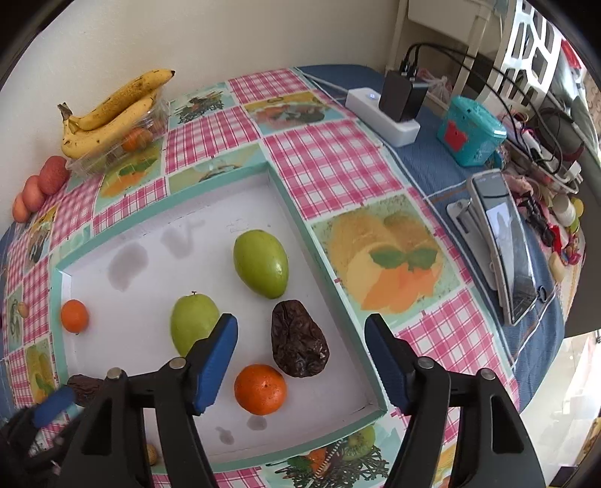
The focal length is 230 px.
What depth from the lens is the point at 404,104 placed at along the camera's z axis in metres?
0.211

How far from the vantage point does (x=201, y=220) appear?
0.209m

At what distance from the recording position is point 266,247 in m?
0.161

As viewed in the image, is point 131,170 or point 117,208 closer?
point 117,208

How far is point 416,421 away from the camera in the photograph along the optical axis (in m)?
0.046

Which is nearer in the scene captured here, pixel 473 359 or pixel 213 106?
pixel 473 359

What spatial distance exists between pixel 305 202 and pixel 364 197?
0.201 feet

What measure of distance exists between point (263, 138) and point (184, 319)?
0.714 feet

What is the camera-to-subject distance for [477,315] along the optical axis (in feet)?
0.564

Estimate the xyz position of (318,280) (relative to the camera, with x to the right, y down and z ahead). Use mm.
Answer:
(15, 18, 184)

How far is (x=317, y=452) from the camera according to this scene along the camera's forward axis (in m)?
0.132

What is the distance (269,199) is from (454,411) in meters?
0.269

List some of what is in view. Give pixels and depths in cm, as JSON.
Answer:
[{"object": "white tray", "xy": [158, 338], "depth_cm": 16.4}, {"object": "date", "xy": [299, 340], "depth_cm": 14.0}]

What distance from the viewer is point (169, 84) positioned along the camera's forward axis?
294mm

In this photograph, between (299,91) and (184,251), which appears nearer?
(184,251)

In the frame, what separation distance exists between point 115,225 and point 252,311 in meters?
0.167

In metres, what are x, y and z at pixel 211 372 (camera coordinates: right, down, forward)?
(-0.034, 0.044, 0.076)

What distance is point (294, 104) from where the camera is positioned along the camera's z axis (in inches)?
11.41
